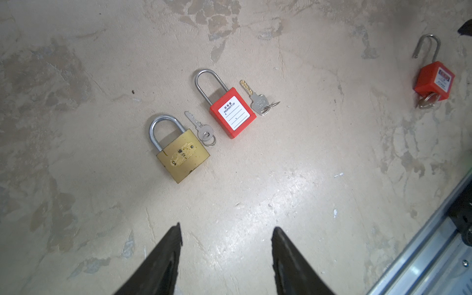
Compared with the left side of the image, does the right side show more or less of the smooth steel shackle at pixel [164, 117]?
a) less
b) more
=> a) less
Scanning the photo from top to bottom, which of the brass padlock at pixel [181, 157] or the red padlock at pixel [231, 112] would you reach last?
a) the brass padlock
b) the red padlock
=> a) the brass padlock
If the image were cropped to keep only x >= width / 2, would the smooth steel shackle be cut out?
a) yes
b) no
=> a) yes
